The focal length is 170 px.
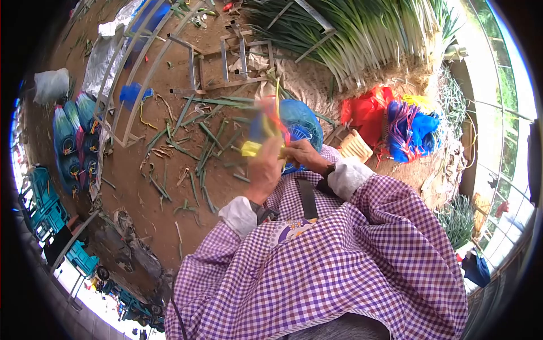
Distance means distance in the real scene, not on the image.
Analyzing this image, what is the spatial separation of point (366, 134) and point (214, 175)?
4.459ft

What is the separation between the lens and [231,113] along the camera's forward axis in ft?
4.059

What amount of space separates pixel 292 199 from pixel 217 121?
1.048 meters

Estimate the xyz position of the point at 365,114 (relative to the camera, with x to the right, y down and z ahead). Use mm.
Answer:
(693, -387, 1194)

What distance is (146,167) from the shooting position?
137.9cm

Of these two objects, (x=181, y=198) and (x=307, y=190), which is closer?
(x=307, y=190)

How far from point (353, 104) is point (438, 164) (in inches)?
63.84

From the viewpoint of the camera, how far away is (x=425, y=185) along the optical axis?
5.456 feet

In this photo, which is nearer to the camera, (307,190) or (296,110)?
(307,190)

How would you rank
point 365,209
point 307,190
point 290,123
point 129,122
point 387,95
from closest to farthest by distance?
1. point 365,209
2. point 307,190
3. point 290,123
4. point 129,122
5. point 387,95

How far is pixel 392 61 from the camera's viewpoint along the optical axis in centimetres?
76.1

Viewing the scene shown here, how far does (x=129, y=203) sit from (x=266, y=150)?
7.407 ft

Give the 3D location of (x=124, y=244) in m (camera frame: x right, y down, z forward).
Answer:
(-1.864, 0.978, 1.327)

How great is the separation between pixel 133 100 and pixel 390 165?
240.0cm

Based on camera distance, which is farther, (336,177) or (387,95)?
(387,95)

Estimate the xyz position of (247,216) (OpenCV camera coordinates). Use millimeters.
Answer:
(-64, 114, 363)

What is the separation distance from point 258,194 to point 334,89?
1094 millimetres

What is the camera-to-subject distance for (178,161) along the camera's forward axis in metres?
1.372

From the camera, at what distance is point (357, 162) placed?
1.250 ft

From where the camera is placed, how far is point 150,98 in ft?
3.742

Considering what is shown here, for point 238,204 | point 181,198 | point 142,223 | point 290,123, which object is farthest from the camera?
point 142,223

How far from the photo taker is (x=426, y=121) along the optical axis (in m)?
0.938

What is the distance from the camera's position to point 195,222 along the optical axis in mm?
1602
